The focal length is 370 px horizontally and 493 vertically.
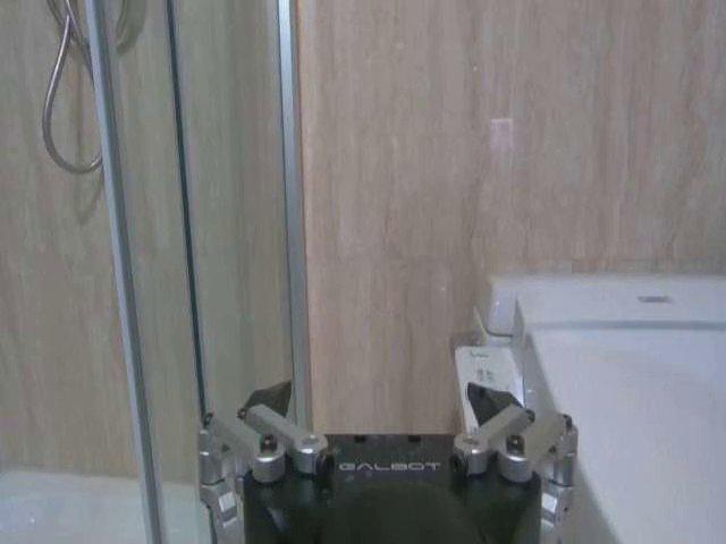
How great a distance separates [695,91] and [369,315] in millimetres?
722

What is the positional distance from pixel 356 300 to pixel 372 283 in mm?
46

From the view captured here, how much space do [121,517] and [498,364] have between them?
896 mm

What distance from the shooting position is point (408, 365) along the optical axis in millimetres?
837

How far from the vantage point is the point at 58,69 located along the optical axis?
2.547 feet

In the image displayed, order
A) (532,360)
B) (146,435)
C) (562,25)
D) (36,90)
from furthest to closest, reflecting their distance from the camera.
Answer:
(36,90) > (562,25) > (532,360) > (146,435)

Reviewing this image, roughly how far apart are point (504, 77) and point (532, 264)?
0.296 meters

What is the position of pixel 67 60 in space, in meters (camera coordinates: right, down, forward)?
(-0.645, -0.346, 0.795)

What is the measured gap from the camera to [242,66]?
618 mm

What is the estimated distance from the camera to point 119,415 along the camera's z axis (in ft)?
2.962

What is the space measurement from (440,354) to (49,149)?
906 mm

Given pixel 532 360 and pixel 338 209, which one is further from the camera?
pixel 338 209

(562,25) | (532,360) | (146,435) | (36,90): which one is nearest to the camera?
(146,435)

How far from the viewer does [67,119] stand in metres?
0.821

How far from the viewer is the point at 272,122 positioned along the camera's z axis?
0.758 m

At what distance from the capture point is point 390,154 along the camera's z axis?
78.9cm

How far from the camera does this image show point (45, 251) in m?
0.870

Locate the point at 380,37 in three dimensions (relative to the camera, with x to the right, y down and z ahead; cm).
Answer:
(2.6, -36.8, 76.6)

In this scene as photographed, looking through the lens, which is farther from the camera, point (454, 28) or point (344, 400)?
point (344, 400)

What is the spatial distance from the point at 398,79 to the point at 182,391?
23.35 inches

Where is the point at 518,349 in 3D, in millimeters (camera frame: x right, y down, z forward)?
(230, 85, 563)

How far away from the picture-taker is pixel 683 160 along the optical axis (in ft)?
2.409

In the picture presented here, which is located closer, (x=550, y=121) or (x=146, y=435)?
(x=146, y=435)
